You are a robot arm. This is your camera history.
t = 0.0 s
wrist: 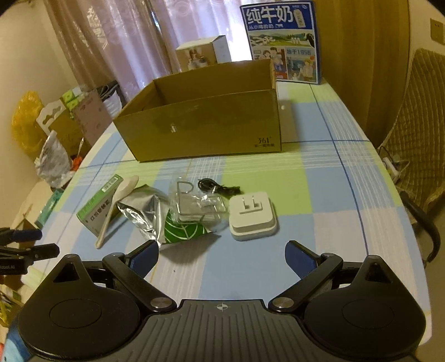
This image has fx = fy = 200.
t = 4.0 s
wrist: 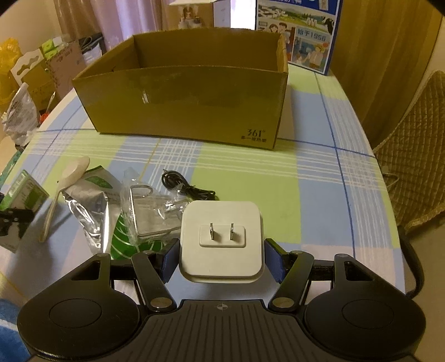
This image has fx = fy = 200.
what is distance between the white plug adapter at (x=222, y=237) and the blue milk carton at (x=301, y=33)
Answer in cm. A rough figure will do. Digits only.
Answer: 55
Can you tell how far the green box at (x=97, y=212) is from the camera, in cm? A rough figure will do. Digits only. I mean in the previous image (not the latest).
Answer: 33
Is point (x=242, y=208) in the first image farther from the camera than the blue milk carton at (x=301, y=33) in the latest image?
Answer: no
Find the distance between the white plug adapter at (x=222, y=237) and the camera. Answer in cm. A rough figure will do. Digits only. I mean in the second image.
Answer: 12
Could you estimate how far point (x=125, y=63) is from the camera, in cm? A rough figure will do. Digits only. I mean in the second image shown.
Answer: 35
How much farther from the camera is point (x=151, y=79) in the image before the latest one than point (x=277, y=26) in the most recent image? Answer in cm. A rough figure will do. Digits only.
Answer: 104
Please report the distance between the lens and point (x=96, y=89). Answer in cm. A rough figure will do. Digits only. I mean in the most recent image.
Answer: 25
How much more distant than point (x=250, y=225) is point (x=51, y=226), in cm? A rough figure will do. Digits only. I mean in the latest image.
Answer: 11
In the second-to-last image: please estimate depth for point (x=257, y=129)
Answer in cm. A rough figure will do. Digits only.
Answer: 35
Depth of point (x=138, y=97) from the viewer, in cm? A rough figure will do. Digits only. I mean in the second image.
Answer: 26
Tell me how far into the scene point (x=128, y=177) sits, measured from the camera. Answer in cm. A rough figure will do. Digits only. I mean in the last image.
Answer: 29
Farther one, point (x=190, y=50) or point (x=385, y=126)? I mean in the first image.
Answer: point (x=385, y=126)
